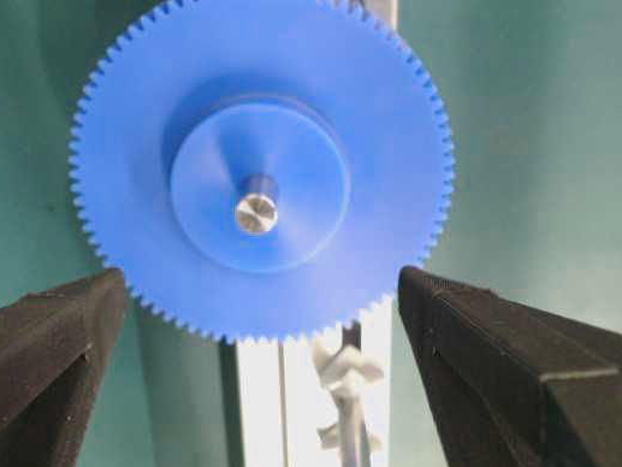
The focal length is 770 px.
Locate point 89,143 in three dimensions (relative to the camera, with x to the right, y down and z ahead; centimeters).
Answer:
(-6.6, -2.7, 22.7)

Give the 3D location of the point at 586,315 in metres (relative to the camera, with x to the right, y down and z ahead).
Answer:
(0.117, 0.035, 0.329)

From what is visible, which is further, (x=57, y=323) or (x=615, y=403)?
(x=57, y=323)

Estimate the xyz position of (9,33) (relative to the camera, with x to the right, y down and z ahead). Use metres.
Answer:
(-0.112, -0.074, 0.280)

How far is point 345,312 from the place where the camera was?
25.2 centimetres

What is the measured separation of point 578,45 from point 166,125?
6.15 inches

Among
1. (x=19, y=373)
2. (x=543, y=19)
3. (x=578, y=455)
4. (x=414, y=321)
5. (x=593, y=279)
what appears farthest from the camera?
(x=593, y=279)

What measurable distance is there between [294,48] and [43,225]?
0.15 m

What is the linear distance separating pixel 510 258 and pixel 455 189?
0.04 meters

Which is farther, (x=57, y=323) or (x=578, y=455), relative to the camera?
(x=57, y=323)

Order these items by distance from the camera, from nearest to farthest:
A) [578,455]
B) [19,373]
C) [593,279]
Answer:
[578,455] → [19,373] → [593,279]

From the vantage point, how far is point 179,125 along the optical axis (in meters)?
0.22

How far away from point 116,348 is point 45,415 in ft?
0.66

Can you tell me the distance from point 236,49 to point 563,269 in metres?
0.18

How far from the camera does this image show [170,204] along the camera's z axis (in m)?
0.23

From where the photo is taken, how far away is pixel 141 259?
0.798ft

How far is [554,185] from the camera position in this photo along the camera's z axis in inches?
12.02

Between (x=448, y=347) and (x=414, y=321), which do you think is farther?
(x=414, y=321)

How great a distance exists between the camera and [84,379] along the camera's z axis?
14.1 centimetres

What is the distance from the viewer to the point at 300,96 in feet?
0.72

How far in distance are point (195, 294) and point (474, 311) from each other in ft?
0.46

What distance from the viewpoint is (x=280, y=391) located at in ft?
1.01

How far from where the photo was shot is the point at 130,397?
0.34m
